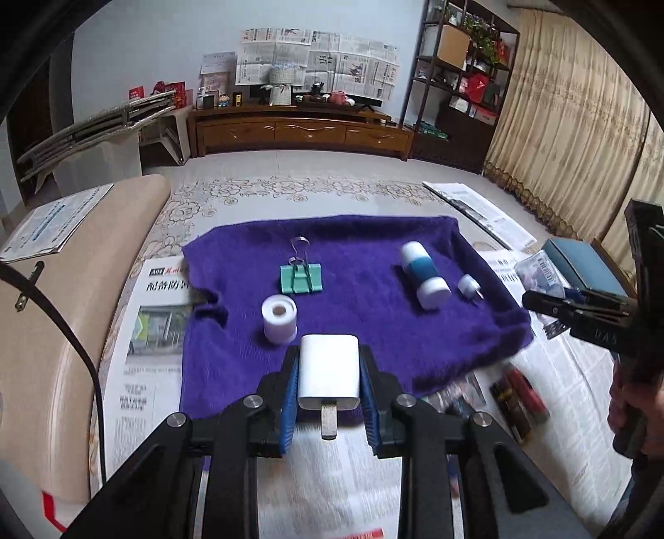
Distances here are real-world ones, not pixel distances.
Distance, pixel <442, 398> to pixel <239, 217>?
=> My estimate is 13.6 in.
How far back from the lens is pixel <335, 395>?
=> Pixel <335, 395> sits about 3.6 in away.
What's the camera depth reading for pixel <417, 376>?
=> That's 6.9 in.
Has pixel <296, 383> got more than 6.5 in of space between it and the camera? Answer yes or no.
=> no
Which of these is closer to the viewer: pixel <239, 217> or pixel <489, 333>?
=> Pixel <489, 333>.
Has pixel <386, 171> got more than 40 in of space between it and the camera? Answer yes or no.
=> yes
